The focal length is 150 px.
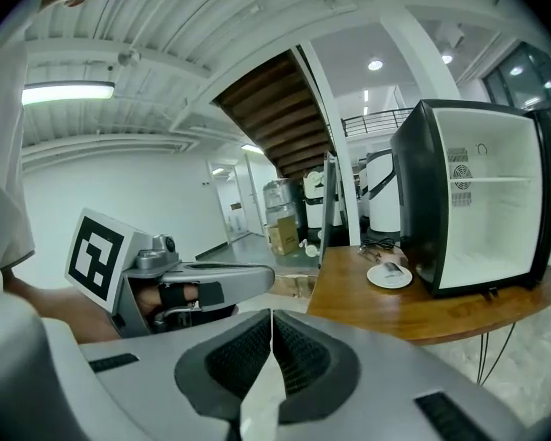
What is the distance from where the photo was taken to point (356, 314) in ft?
1.251

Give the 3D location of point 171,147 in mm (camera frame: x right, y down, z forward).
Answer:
(-2240, -1639, 2769)

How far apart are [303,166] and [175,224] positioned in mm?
3180

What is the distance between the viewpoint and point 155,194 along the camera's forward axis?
2655 mm

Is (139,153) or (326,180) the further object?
(139,153)

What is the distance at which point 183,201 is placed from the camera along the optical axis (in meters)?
3.179

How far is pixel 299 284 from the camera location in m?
1.731

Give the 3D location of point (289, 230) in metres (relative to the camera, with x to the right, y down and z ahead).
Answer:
(0.229, 0.161, 2.454)

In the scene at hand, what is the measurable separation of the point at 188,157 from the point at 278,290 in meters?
3.636

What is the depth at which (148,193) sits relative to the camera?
2534 mm

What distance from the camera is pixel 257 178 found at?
405.3 cm

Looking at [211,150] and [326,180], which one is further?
[211,150]

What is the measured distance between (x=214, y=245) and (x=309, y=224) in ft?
8.377

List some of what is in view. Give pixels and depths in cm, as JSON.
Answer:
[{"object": "plate", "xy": [389, 275], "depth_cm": 49.3}]

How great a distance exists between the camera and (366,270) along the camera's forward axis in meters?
0.596

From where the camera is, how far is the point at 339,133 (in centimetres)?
135.1

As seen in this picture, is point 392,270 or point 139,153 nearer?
point 392,270

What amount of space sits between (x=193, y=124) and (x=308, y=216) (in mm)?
2887
